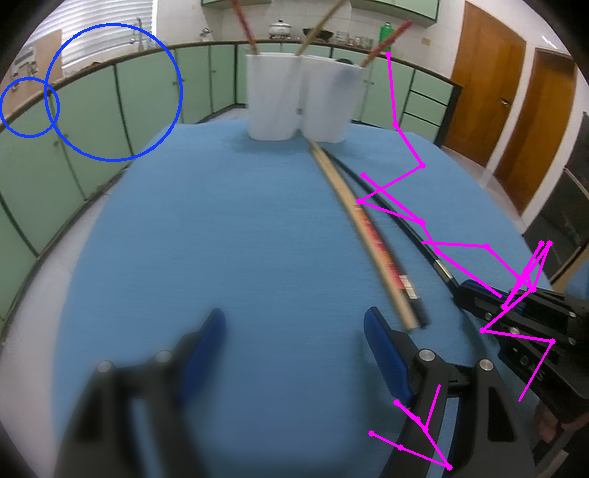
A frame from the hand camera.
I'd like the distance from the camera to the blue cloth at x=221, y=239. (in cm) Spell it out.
Seventeen centimetres.
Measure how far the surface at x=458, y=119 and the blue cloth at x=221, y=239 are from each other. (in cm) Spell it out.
Two hundred ninety-two centimetres.
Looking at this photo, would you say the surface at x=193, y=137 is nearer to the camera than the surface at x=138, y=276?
No.
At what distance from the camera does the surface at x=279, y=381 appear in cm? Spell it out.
Eleven centimetres.
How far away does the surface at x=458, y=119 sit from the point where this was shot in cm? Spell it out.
One hundred seventy-five centimetres.
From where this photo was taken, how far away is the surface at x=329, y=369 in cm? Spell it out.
Twelve centimetres.
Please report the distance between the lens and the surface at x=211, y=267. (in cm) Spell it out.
Fifteen centimetres.
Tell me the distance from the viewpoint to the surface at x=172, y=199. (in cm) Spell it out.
Twenty centimetres.
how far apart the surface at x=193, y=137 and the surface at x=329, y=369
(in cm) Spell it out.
Thirty-five centimetres.
